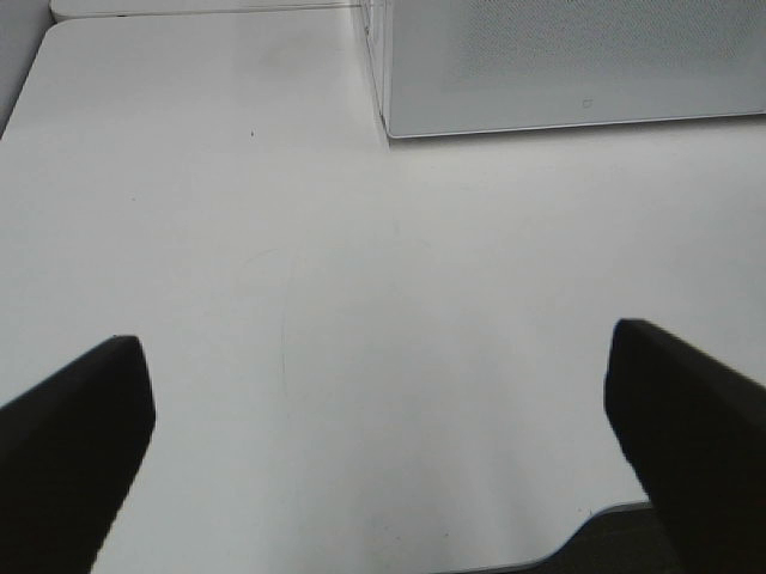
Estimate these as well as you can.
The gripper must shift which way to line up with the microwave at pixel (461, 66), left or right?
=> Right
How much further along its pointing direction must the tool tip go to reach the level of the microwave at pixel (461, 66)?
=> Roughly 0.397 m
